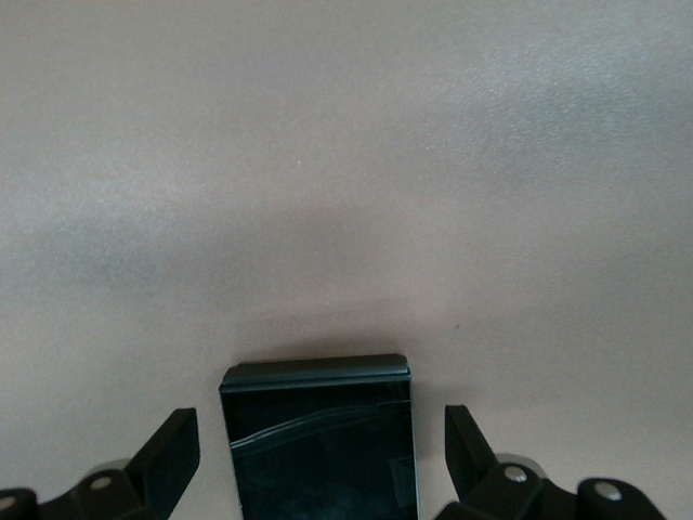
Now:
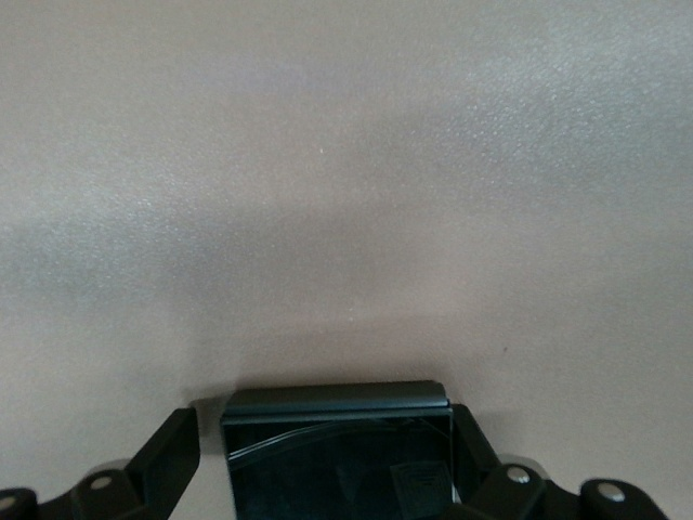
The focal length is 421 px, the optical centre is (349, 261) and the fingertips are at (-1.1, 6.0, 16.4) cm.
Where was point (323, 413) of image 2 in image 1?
[305, 381]
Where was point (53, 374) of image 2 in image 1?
[73, 355]
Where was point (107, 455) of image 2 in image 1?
[121, 426]
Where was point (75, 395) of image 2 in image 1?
[92, 374]
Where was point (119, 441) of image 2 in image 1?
[132, 412]
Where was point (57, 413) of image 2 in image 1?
[78, 389]
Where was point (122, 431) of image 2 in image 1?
[134, 404]
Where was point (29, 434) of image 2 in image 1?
[54, 408]
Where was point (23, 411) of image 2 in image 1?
[48, 388]
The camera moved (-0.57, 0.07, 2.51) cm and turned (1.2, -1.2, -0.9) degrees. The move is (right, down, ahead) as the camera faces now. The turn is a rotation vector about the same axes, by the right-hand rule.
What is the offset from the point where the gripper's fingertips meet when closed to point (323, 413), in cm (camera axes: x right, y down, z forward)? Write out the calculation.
Same point in image 1: (305, 381)
Lens distortion: small
Without the rotation = (305, 381) rotated by (-1.2, 1.2, 0.9) degrees = (312, 390)
Disparity in y = 390 - 413 = -23 px
Pixels from centre = 390 - 261 = 129 px
Depth = (focal length * move down - pixels from centre * move ahead) / disparity = (421 * 0.07 - 129 * 2.51) / (-23) = (29.47 - 323.79) / (-23) = -294.32 / (-23) = 12.8 cm
Right of the camera = (x - centre x) * depth / focal length = (323 - 349) * 12.8 / 421 = -0.8 cm
Down from the camera = (y - centre y) * depth / focal length = (413 - 261) * 12.8 / 421 = 4.6 cm
Offset = (right, down, depth) - fingertips = (-0.8, 4.6, 12.8) - (-1.1, 6.0, 16.4) = (0.3, -1.4, -3.6) cm
Between the fingers? maybe
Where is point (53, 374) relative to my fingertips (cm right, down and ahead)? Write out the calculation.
Same point in image 1: (73, 355)
Lens distortion: small
Without the rotation = (73, 355) rotated by (-1.2, 1.2, 0.9) degrees = (83, 359)
Disparity in x = 83 - 53 = 30 px
Pixels from centre = 83 - 349 = -266 px
Depth = (focal length * move right - pixels from centre * move ahead) / disparity = (421 * (-0.57) - (-266) * 2.51) / 30 = (-239.97 - (-667.66)) / 30 = 427.69 / 30 = 14.3 cm
Right of the camera ~ -10.2 cm
Down from the camera ~ 3.9 cm
Offset = (right, down, depth) - fingertips = (-10.2, 3.9, 14.3) - (-1.1, 6.0, 16.4) = (-9.1, -2.1, -2.1) cm
Between the fingers? no
